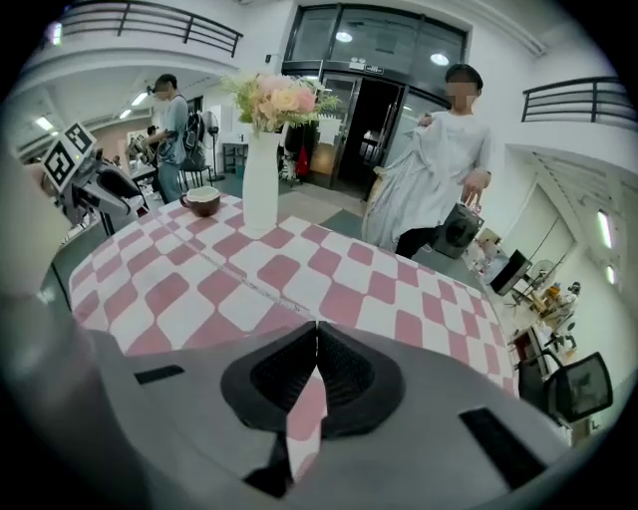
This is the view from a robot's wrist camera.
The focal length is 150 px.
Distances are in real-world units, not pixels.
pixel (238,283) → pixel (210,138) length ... 374.7 centimeters
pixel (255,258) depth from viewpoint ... 30.3 centimeters
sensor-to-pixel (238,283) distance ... 24.8 centimeters
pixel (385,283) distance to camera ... 32.0 centimeters
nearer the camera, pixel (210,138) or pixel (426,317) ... pixel (426,317)
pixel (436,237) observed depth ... 210.6 centimeters
